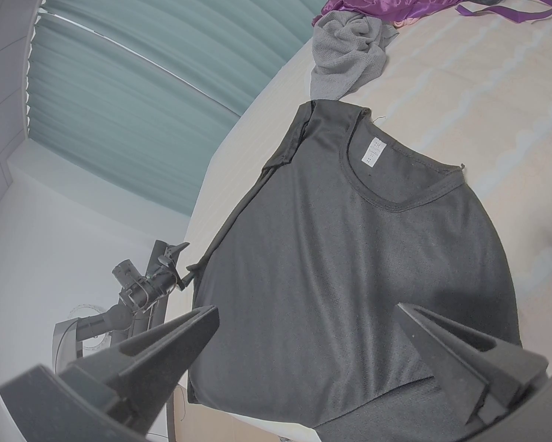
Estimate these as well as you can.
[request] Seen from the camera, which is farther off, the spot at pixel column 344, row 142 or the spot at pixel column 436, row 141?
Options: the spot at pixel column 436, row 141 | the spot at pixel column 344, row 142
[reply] the spot at pixel column 344, row 142
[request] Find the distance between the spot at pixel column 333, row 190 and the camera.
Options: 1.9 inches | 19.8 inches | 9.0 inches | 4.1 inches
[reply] 9.0 inches
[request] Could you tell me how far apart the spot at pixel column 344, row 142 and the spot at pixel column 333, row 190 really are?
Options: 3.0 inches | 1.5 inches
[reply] 3.0 inches
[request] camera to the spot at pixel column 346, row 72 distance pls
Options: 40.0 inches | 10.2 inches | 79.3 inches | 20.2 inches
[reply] 10.2 inches
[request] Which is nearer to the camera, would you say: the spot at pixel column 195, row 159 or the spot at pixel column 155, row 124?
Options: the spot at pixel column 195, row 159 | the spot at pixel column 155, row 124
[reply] the spot at pixel column 155, row 124
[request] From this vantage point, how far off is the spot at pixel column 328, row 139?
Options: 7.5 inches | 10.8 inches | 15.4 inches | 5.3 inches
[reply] 10.8 inches
